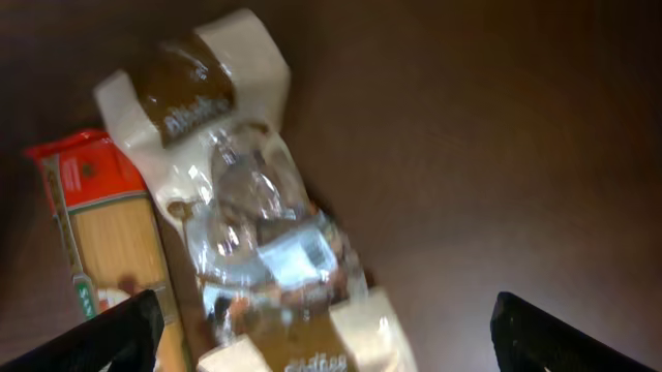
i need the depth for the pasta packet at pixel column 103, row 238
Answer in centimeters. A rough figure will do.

The depth is 26 cm.

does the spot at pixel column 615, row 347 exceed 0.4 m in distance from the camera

No.

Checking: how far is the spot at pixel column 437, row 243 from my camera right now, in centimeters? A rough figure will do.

The depth is 26 cm.

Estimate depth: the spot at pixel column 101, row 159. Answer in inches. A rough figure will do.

The camera is 10 in from the spot at pixel column 101, row 159.

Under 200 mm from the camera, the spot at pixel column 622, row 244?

No.

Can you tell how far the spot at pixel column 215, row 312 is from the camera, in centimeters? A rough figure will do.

Approximately 28 cm.

